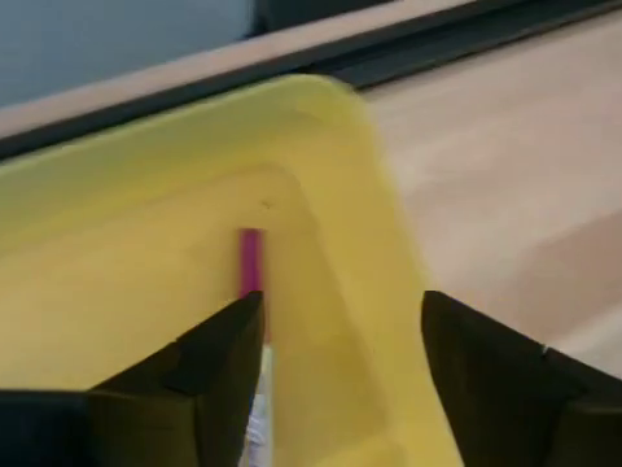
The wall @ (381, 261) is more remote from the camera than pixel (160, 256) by 3 centimetres.
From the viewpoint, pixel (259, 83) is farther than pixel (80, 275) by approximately 3 centimetres.
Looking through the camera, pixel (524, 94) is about 23 centimetres away.
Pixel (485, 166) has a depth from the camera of 22 centimetres.
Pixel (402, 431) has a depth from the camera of 19 centimetres.
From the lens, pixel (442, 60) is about 21 centimetres away.
